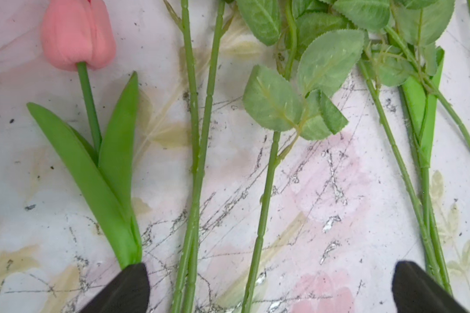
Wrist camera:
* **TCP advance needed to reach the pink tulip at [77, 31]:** 101 mm.
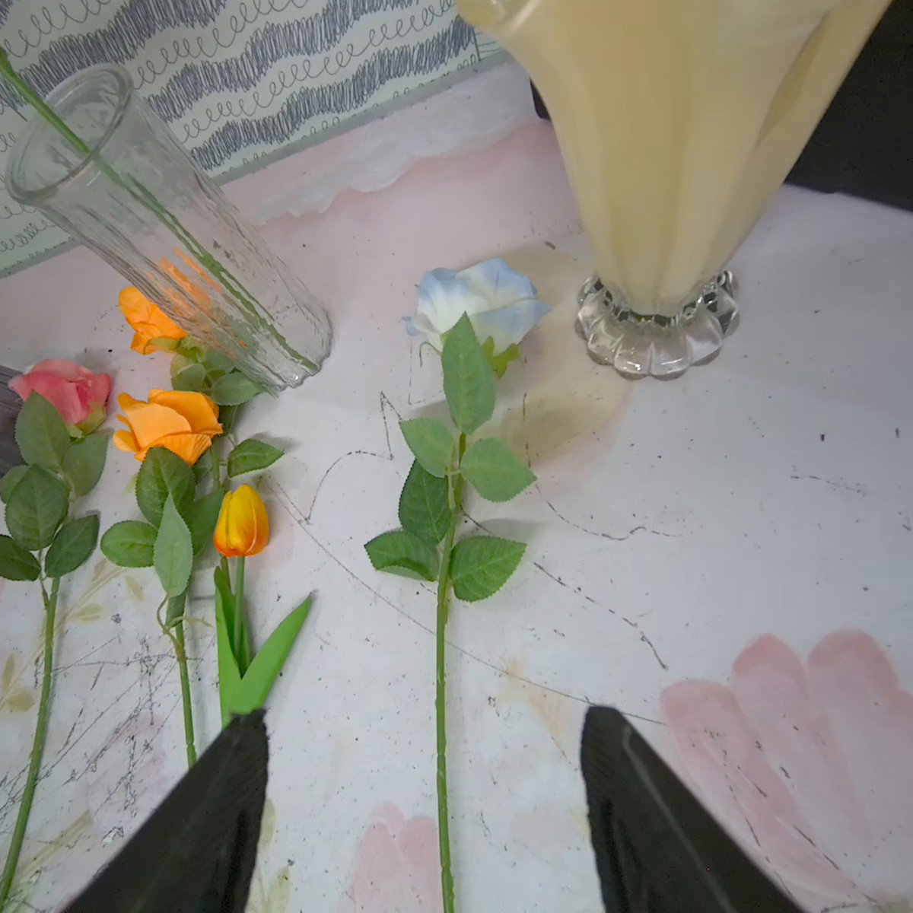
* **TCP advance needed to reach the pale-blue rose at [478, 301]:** 234 mm.
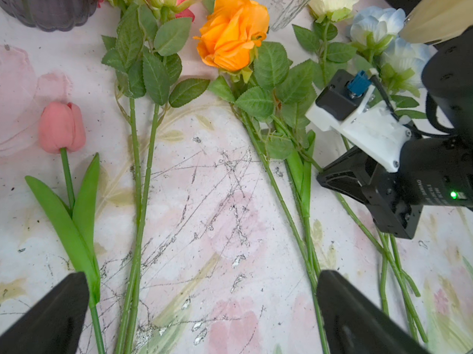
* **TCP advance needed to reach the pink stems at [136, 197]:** 137 mm.
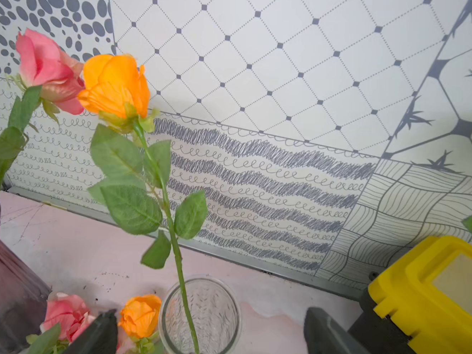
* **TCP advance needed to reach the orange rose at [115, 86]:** 153 mm.
